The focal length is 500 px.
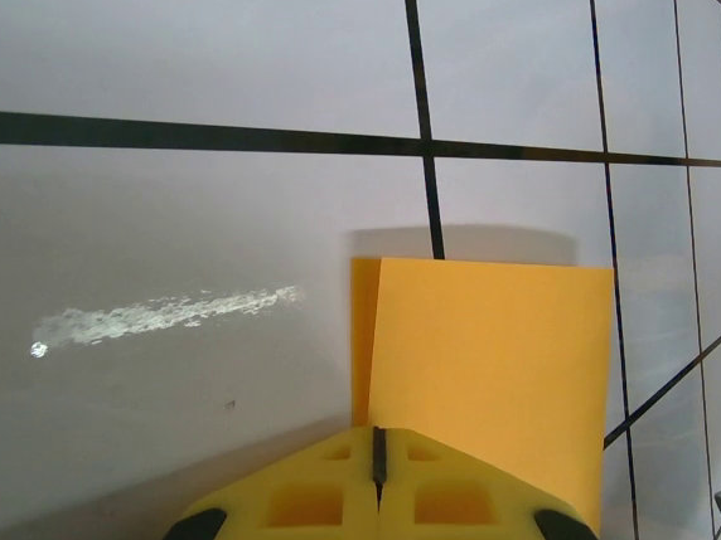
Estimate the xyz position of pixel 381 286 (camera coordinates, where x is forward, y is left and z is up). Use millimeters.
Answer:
(98, -4, -3)

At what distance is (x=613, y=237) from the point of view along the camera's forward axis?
18.1cm

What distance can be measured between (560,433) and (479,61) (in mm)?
102

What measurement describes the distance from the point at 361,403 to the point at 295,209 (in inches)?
1.57

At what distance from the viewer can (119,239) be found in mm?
70

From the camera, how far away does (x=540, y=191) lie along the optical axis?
0.147 m

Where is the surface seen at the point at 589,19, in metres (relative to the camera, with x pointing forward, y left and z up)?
(0.173, -0.081, 0.088)

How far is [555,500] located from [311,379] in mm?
44

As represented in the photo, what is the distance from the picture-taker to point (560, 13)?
15.8 cm

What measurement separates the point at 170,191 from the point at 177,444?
38mm

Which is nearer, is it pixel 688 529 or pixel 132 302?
pixel 132 302

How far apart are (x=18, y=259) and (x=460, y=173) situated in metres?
0.092

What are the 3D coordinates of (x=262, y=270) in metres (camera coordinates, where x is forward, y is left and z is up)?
(0.085, 0.016, 0.000)

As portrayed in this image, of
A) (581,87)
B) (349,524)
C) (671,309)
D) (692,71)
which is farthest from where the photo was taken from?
(692,71)

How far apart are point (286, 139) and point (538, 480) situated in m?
0.107

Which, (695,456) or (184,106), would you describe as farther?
(695,456)

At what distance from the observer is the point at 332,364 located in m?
0.094

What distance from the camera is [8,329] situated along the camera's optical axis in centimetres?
6.1

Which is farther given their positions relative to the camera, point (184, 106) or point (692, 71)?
point (692, 71)

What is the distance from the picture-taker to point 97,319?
6.8cm

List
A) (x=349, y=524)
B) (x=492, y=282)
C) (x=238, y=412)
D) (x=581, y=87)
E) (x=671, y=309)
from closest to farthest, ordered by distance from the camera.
(x=349, y=524) → (x=238, y=412) → (x=492, y=282) → (x=581, y=87) → (x=671, y=309)

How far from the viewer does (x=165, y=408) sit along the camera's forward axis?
7.4cm

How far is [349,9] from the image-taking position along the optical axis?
99 millimetres
